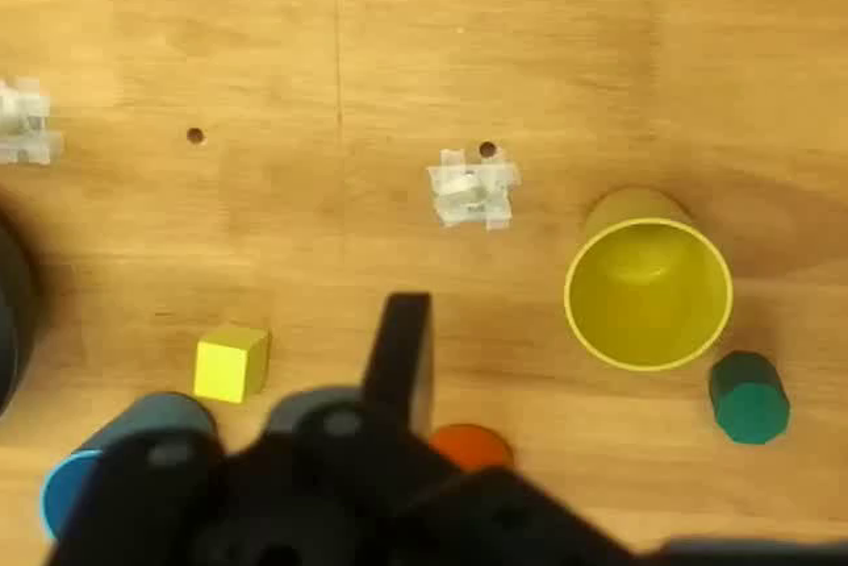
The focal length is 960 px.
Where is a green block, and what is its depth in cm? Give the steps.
Location: (750, 396)
Edges: (732, 352), (763, 444)
Span in the image = √((763 − 732)² + (444 − 352)²) = 97 px
Actual span ≈ 5.2 cm
Distance = focal length × actual span / span in the image = 960 × 5.2 / 97 = 51.5 cm
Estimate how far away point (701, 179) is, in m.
0.515
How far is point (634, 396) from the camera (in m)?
0.561
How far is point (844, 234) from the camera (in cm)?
51.9
